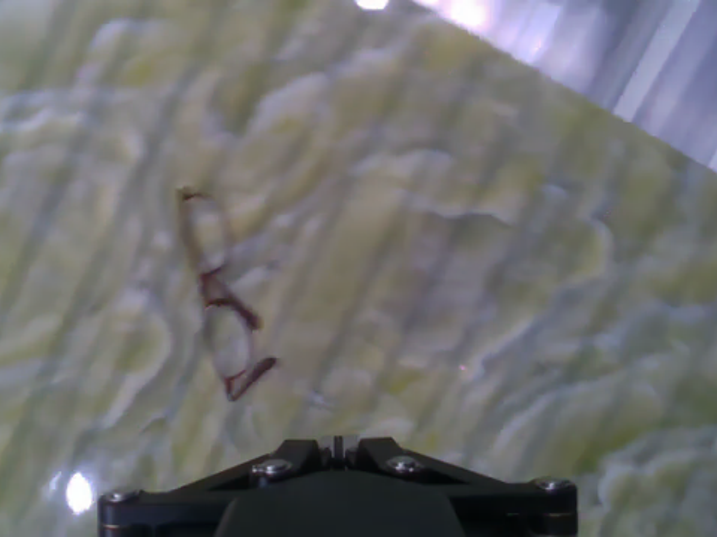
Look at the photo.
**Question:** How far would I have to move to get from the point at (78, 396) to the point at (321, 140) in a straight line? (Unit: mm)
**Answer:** 225 mm

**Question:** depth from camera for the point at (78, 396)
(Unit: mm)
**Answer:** 431 mm

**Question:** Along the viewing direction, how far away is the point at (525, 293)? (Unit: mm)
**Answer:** 455 mm

